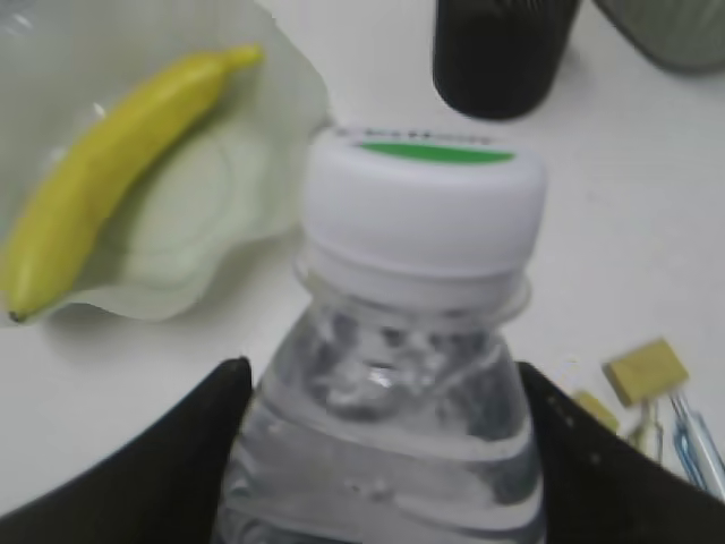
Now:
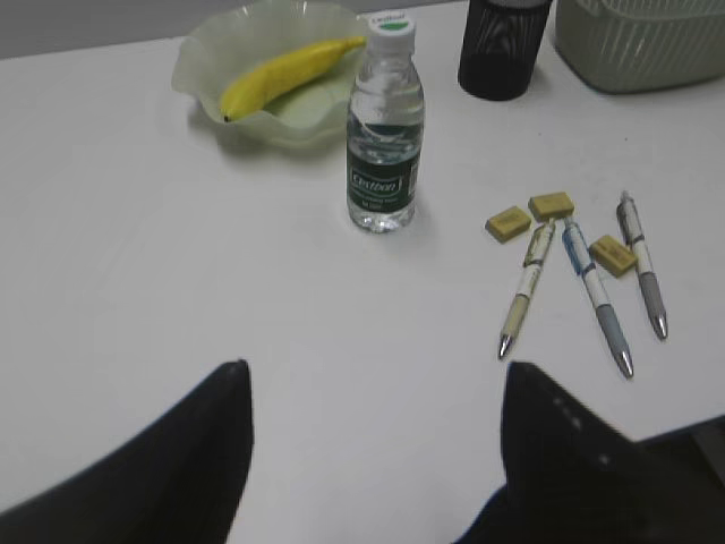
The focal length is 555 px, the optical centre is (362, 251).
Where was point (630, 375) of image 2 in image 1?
out of view
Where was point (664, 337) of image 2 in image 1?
out of view
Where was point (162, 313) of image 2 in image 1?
out of view
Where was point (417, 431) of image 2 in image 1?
out of view
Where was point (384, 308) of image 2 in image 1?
out of view
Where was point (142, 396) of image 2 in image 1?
out of view
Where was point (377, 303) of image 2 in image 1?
out of view
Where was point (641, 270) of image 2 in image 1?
out of view
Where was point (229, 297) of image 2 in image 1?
out of view
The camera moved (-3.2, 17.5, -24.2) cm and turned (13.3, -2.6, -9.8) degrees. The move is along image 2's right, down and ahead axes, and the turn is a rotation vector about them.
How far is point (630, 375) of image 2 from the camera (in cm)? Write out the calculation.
Same point in image 1: out of view, so can't triangulate
Estimated depth ≈ 38.8 cm
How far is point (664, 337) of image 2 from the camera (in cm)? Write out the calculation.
Same point in image 1: out of view, so can't triangulate
Estimated depth ≈ 41.0 cm
